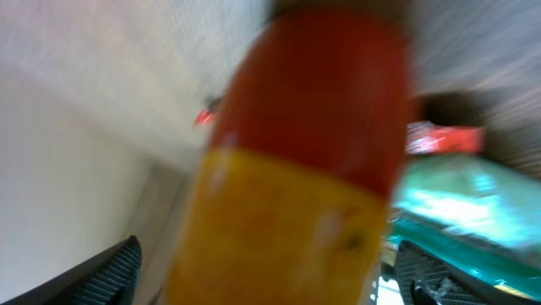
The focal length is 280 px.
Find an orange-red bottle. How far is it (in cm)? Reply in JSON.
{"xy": [284, 225], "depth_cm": 5.5}
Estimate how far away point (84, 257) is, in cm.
69.5
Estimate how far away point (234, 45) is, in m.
0.109
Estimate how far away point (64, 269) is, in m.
0.637
